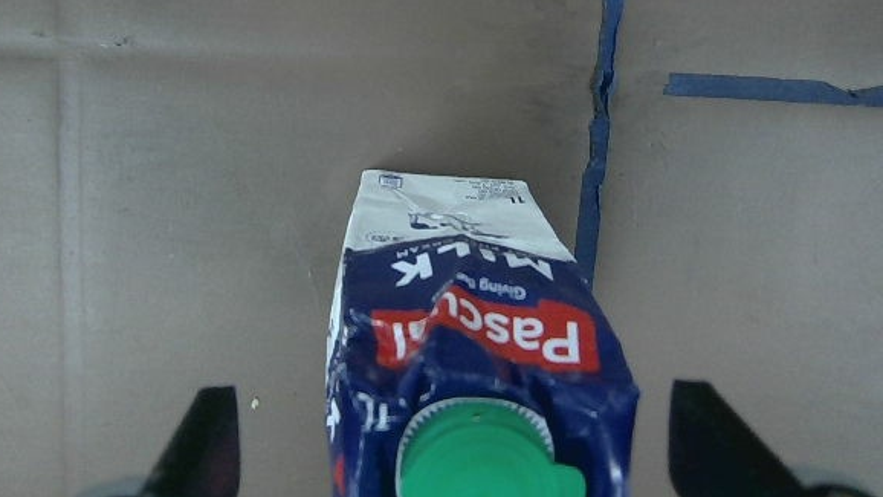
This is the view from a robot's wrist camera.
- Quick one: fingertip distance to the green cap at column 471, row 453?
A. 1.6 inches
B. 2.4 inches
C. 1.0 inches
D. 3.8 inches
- C
